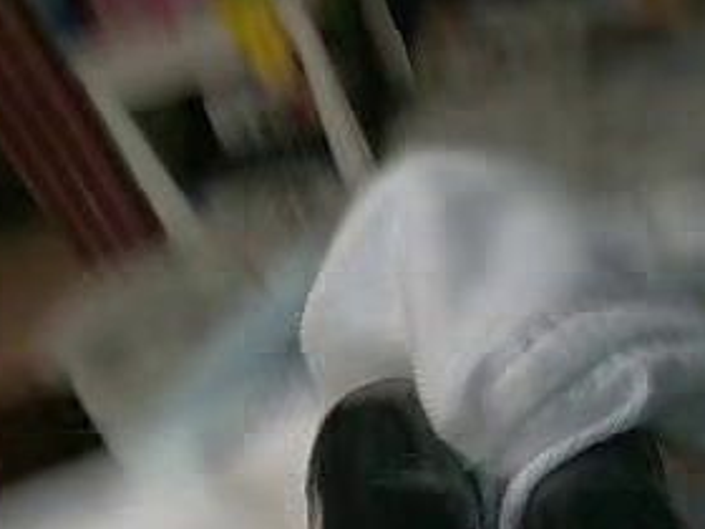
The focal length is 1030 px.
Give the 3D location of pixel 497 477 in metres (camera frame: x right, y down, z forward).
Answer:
(0.011, 0.016, 0.077)

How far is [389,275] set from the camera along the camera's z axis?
10.2cm

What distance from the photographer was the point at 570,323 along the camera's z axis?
0.272ft

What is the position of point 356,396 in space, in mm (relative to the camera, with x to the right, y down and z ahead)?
(0, 11, 86)

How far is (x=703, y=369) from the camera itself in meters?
0.083

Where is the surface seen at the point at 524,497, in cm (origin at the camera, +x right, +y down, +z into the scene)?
(1.3, 1.7, 7.4)

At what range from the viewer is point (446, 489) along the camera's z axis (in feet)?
0.234

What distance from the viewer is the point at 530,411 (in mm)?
79

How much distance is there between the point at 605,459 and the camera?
7.3 cm

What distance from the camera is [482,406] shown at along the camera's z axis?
3.12 inches

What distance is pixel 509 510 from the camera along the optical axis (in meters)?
0.075

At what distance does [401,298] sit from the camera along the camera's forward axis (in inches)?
3.82
